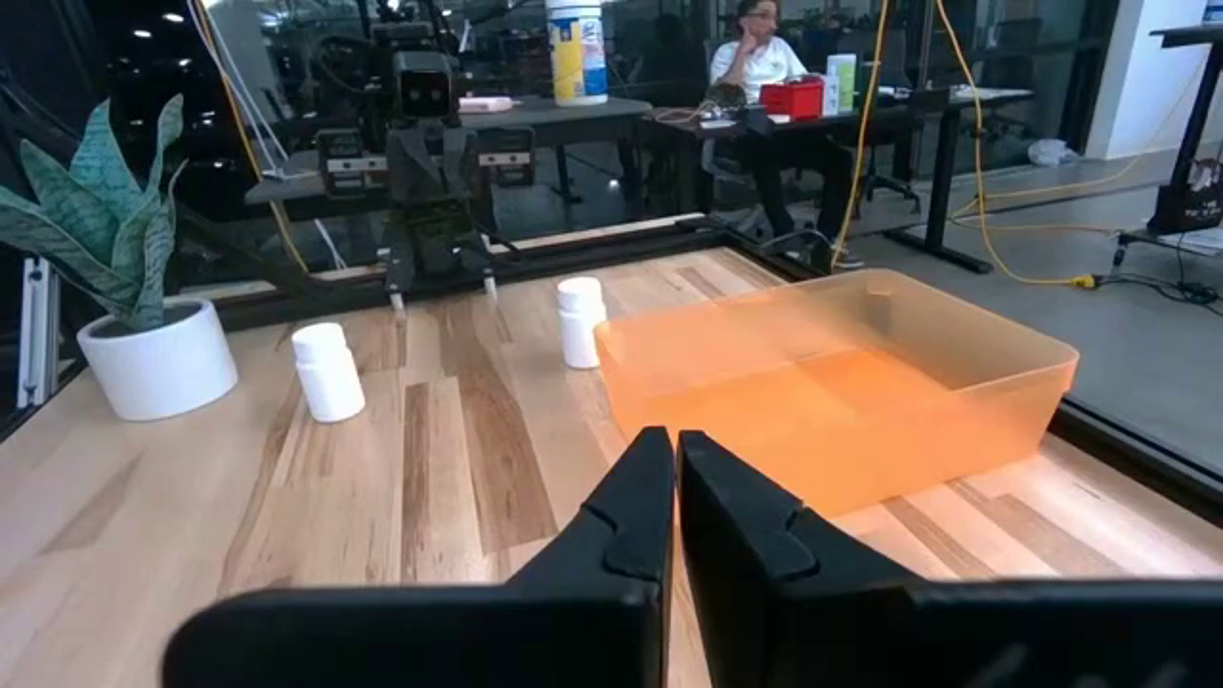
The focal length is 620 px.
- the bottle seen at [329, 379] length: 2.9 in
